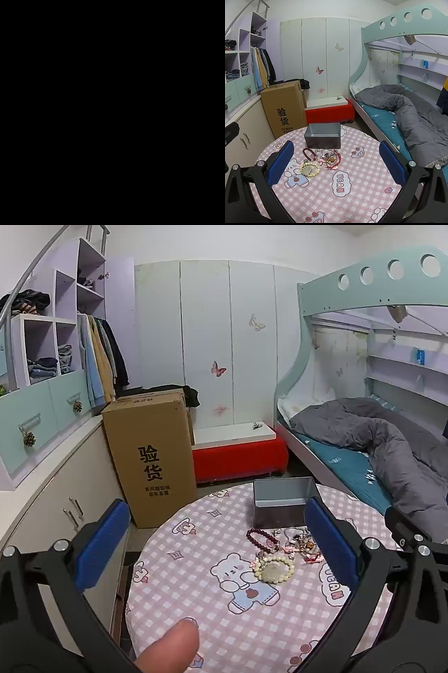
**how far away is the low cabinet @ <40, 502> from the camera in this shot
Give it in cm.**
47.4 cm

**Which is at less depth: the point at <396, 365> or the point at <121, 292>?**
The point at <121, 292>

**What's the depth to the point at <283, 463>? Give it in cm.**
175.9 cm

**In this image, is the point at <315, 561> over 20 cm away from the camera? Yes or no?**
Yes

